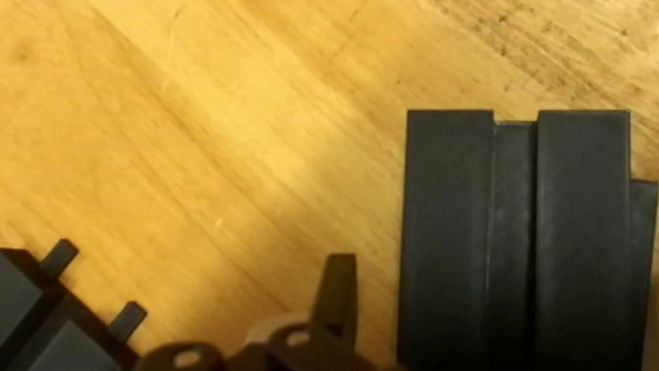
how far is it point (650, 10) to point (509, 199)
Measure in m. 0.080 m.
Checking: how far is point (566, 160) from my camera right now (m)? 0.168 m.
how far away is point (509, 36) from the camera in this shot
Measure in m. 0.198 m.
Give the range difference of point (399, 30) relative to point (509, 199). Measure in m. 0.034 m.
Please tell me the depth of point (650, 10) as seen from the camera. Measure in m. 0.188 m.
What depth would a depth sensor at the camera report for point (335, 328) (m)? 0.125 m.
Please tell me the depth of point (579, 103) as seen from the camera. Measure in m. 0.190 m.
